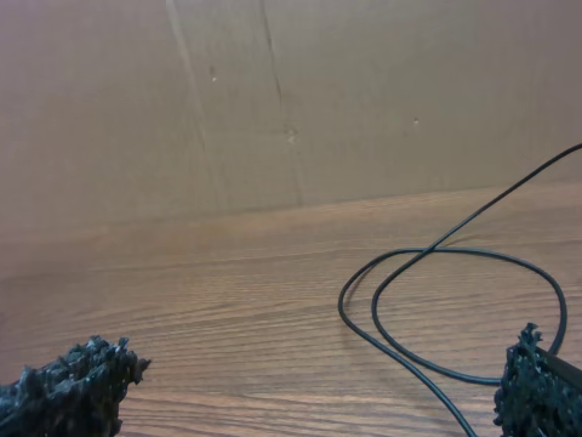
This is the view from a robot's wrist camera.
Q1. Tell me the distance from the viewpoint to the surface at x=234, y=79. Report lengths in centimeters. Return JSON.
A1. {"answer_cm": 60.2}

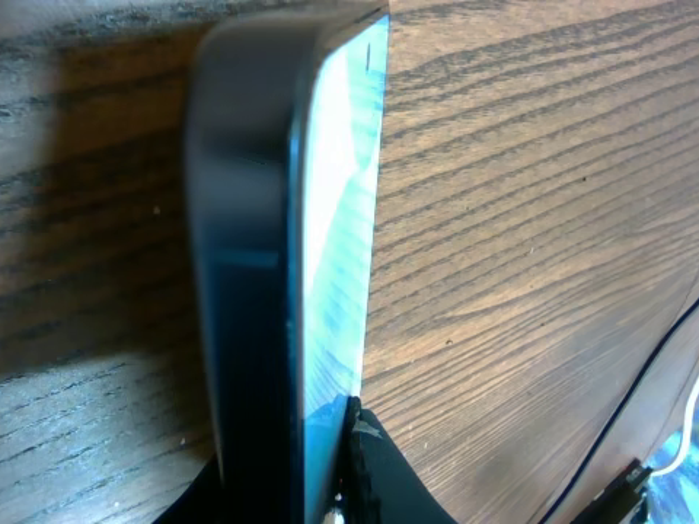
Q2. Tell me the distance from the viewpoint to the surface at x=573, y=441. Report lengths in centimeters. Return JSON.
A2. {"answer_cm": 35.2}

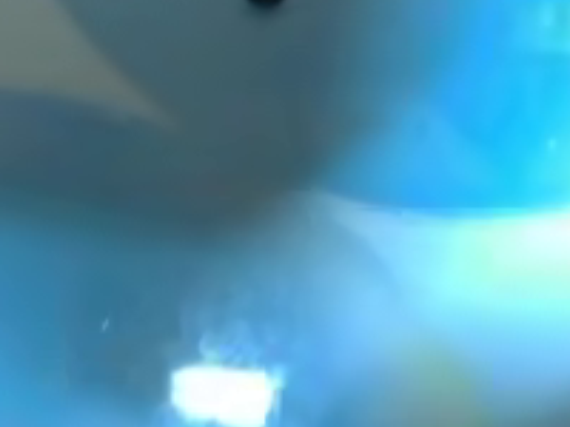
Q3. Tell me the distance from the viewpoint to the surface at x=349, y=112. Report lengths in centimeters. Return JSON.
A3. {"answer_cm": 7.8}

